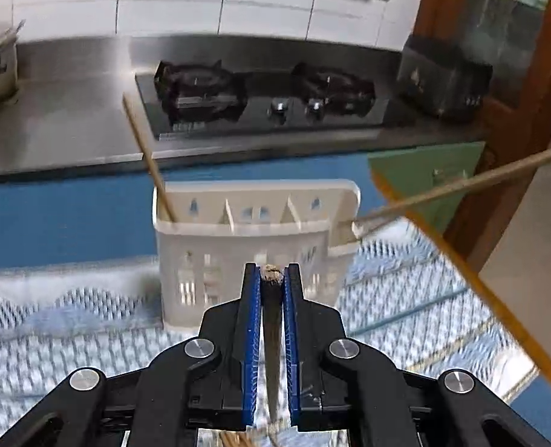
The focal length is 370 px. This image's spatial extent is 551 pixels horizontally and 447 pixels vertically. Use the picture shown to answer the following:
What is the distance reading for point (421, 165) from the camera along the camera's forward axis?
105.1 cm

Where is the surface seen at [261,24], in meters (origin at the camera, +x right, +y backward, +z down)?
(-0.046, -1.108, -0.656)

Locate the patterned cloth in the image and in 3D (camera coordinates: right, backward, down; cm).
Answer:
(41, 353), at (-23.1, -30.4, 13.7)

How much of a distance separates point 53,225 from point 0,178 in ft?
0.802

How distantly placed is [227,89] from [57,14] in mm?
570

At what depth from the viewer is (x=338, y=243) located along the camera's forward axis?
36.4 cm

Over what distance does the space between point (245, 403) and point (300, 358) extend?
0.056 ft

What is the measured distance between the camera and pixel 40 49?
83.3 centimetres

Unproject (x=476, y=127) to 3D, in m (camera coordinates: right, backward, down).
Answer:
(0.722, -1.160, -0.327)

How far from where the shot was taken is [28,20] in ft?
2.542

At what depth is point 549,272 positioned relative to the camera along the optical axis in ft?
6.064

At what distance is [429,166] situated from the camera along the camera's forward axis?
1072 millimetres

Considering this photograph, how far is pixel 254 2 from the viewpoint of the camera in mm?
1045

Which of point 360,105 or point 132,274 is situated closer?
point 132,274

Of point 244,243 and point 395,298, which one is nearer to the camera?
point 244,243

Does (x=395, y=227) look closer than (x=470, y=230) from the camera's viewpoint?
Yes

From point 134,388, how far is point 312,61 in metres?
1.333

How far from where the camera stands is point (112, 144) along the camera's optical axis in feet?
2.227
